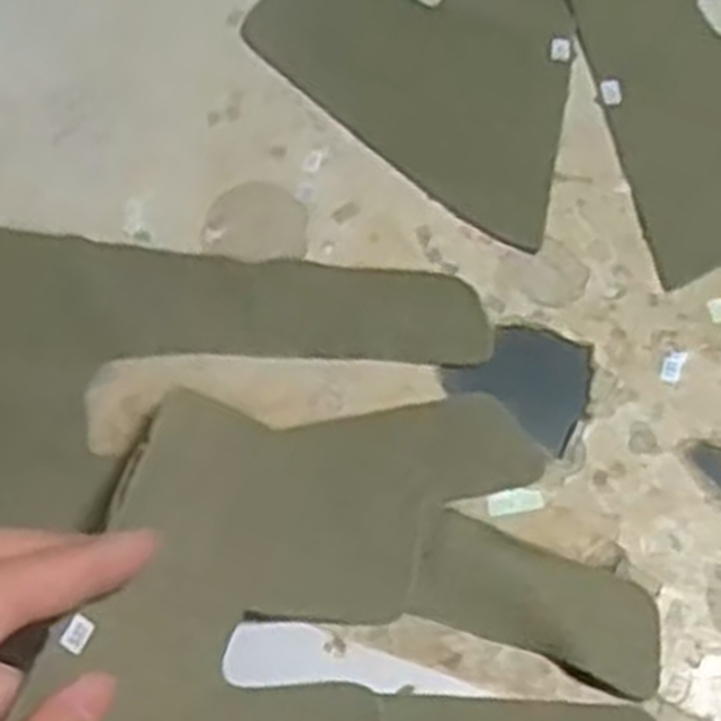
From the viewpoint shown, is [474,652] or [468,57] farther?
[468,57]

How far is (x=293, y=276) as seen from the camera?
0.358m

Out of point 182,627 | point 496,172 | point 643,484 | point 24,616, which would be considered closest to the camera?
point 24,616

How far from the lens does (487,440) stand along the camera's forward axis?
0.333 m

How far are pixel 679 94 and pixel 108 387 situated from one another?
0.191m

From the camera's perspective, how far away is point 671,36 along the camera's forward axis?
1.270 feet

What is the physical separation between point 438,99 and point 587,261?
0.230 ft

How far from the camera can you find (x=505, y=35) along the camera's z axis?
15.32 inches

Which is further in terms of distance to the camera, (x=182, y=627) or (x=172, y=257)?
(x=172, y=257)

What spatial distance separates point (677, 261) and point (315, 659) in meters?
0.154

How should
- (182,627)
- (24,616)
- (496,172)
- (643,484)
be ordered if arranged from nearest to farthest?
1. (24,616)
2. (182,627)
3. (643,484)
4. (496,172)

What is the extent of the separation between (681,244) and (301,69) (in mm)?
128

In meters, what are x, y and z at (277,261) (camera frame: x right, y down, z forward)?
(-0.024, -0.028, 0.359)

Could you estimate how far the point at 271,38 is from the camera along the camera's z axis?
393 millimetres

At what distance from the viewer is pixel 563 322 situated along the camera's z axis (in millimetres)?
348

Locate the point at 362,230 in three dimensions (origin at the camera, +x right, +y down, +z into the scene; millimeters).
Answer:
(1, -37, 364)

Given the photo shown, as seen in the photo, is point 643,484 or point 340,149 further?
point 340,149

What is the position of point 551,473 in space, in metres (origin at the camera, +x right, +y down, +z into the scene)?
(0.052, 0.030, 0.329)

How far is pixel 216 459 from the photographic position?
1.027 feet

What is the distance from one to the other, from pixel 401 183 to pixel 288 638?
0.140 m

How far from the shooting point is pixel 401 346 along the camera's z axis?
348 mm

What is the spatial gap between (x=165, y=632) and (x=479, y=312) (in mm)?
126

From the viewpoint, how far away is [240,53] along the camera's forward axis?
0.392 m
